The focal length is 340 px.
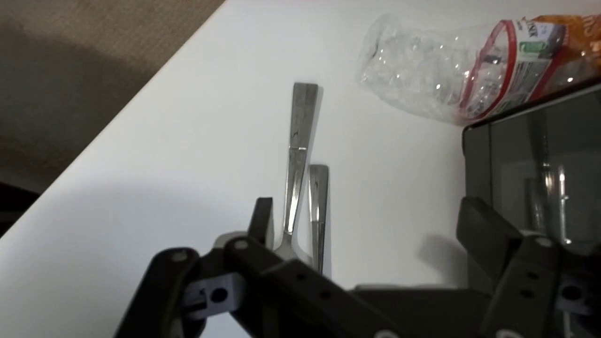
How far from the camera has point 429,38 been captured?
28.5 cm

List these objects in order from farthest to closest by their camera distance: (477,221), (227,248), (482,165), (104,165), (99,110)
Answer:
(99,110)
(104,165)
(482,165)
(477,221)
(227,248)

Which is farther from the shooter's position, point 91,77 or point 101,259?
point 91,77

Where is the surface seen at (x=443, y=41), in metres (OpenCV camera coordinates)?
(0.116, -0.107, 0.285)

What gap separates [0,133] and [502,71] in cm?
125.4

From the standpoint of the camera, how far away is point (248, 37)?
0.277 metres

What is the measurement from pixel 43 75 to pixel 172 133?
3.381 ft

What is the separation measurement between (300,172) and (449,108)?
132 mm

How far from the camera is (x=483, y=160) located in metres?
0.236

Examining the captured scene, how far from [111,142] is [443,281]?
276mm

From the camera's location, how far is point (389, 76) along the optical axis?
0.909 feet

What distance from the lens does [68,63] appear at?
3.346 ft

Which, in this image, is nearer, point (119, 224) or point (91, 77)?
point (119, 224)

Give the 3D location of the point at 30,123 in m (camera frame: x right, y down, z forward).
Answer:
(-0.786, -0.136, 0.996)

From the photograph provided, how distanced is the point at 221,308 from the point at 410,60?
23.9cm

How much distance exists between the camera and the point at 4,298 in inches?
9.58

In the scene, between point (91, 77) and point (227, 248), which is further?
point (91, 77)

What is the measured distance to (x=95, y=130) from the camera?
1.002 meters

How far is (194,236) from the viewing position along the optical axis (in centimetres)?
25.7

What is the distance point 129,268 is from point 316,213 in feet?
0.468

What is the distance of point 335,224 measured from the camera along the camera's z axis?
0.876ft

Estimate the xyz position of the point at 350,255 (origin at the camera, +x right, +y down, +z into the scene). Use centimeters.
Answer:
(3.7, 6.6, 26.5)

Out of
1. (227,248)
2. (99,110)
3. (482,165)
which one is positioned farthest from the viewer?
(99,110)
